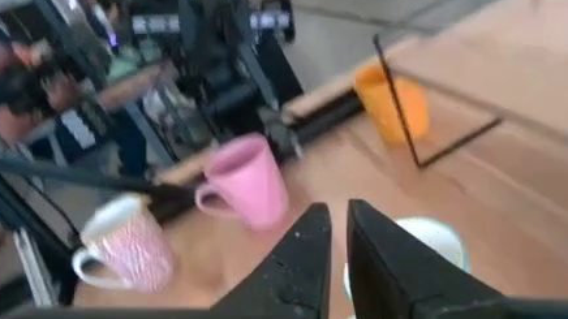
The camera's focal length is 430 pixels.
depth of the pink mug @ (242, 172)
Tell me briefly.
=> The range from the camera to the pink mug @ (242, 172) is 51.2 cm.
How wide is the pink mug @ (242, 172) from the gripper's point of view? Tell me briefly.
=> The pink mug @ (242, 172) measures 10.9 cm across.
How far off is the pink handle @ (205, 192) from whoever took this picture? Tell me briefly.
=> From where the picture was taken, the pink handle @ (205, 192) is about 54.9 cm away.
